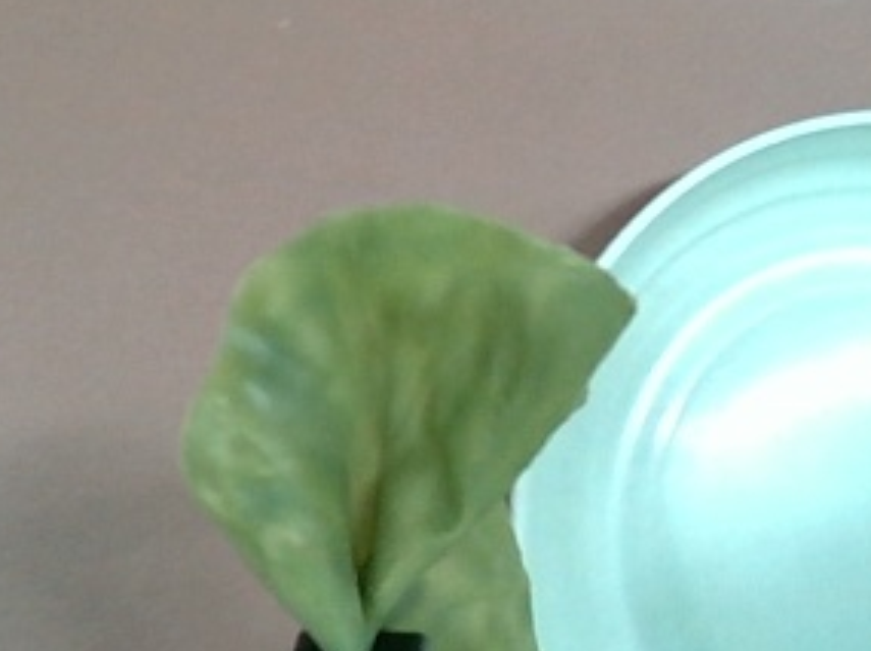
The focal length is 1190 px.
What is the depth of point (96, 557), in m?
0.265
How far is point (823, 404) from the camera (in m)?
0.288
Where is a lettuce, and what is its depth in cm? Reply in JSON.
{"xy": [407, 353], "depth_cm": 15.4}
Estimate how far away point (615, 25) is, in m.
0.306
